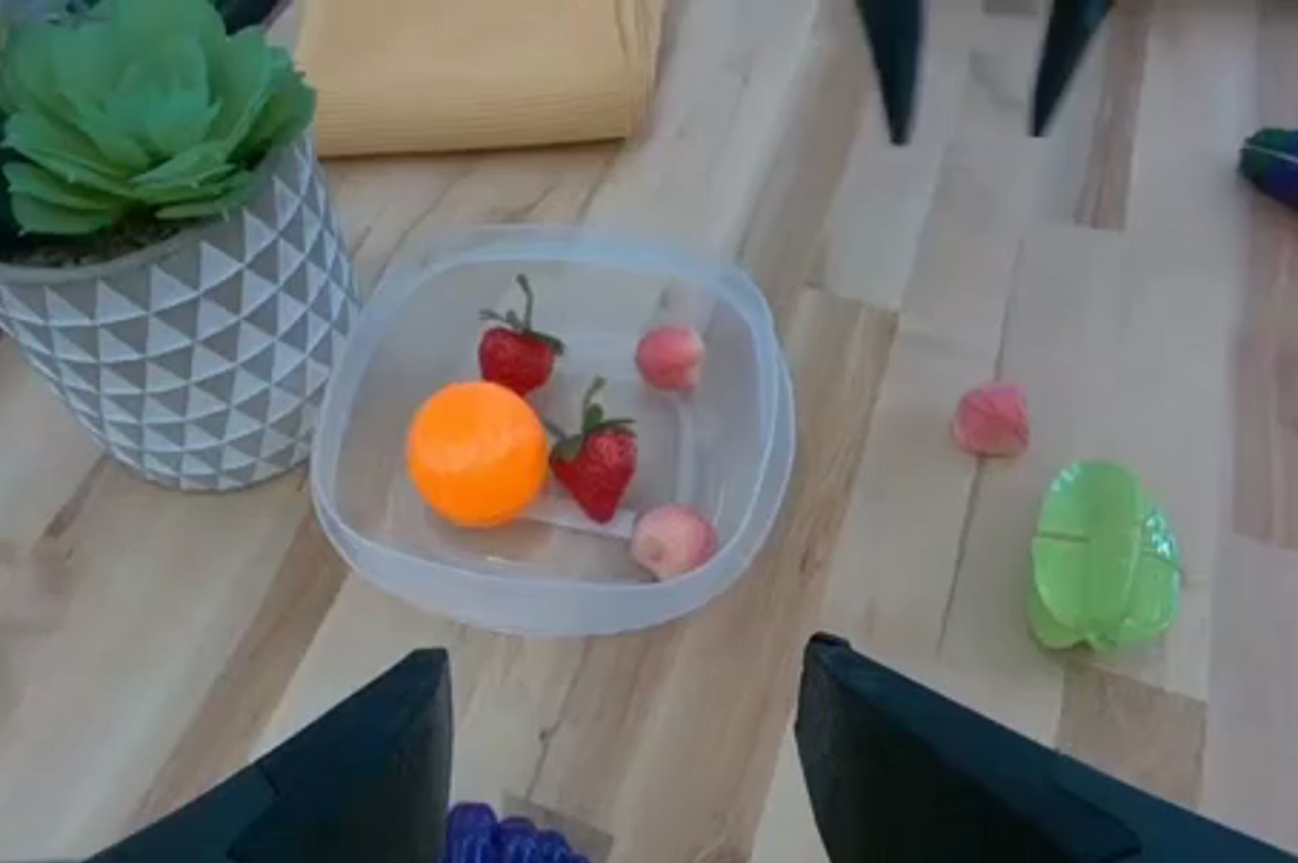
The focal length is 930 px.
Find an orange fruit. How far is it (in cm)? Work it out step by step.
Pixel: (476, 430)
Endpoints: (426, 402), (527, 503)
Apparent span = √((527 − 426)² + (503 − 402)²) = 143 px
Actual span ≈ 5.3 cm
Distance from the camera = focal length × actual span ÷ apparent span = 930 × 5.3 ÷ 143 = 34.5 cm
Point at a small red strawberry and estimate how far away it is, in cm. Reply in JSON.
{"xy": [518, 352], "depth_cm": 37.6}
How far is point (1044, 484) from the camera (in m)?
0.368
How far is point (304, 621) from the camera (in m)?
0.360
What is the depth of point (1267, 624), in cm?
33.4
